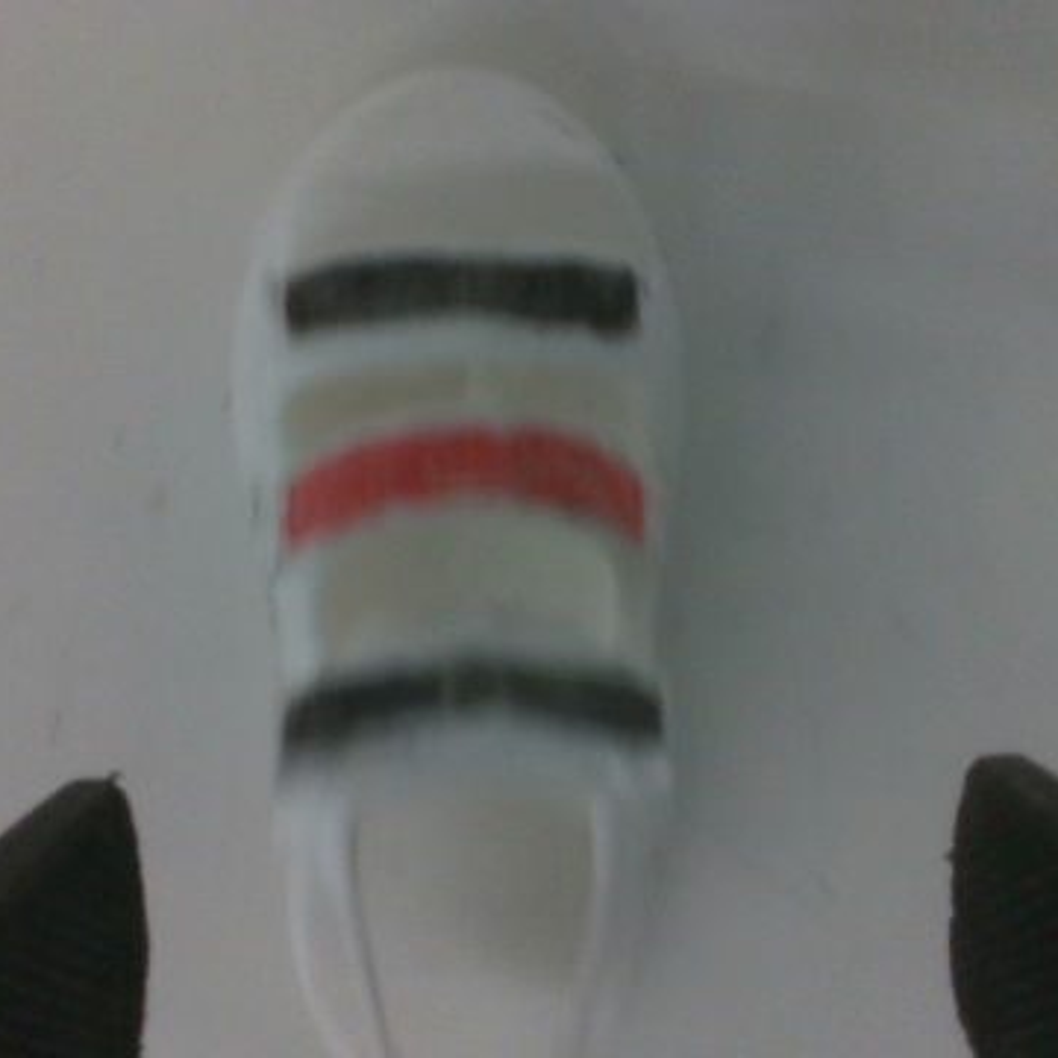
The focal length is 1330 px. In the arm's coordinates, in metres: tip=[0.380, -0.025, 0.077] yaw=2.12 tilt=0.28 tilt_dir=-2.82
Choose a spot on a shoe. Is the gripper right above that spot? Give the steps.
Shoe: at (456, 530)
Where the gripper would land: (533, 766)
Error right in the picture ≈ -0.007 m
Error up in the picture ≈ 0.025 m
Picture right, in the arm's axes = (cos(yaw), sin(yaw)) = (cos(2.12), sin(2.12)) = (-0.522, 0.853)
Picture up, in the arm's axes = (-sin(yaw), cos(yaw)) = (-0.853, -0.522)
Move = error right · picture right + error up · picture up = -0.007 · (-0.522, 0.853) + 0.025 · (-0.853, -0.522) = (-0.018, -0.019) m
Target = tip + move = (0.380, -0.025) + (-0.018, -0.019) = (0.362, -0.044) m
Distance to move = √((-0.018)² + (-0.019)²) = 0.026 m
Lined up (within 0.02 m)? 0.026 ≥ 0.02, so no
